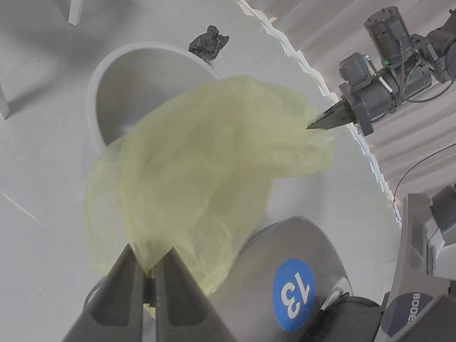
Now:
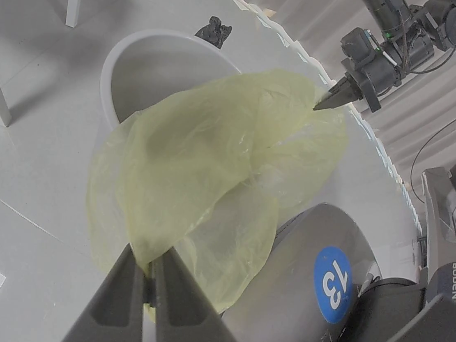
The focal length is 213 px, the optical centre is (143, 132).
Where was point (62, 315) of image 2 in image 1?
[44, 298]
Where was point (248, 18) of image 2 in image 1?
[252, 24]
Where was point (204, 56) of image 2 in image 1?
[196, 71]
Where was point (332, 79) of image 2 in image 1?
[332, 92]
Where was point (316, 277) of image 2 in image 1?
[274, 286]
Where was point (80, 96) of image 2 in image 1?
[76, 94]
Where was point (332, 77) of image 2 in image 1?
[332, 91]
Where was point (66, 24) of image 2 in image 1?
[68, 22]
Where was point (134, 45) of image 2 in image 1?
[125, 56]
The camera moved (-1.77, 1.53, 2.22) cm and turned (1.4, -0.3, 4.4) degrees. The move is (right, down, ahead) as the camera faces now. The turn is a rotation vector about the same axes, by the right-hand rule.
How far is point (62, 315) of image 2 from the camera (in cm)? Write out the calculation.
In image 1: (44, 298)
Lens distortion: too large to triangulate
Depth ≈ 26.6 cm
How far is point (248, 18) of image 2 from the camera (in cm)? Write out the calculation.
In image 1: (252, 24)
Lens distortion: too large to triangulate
Depth ≈ 105.2 cm
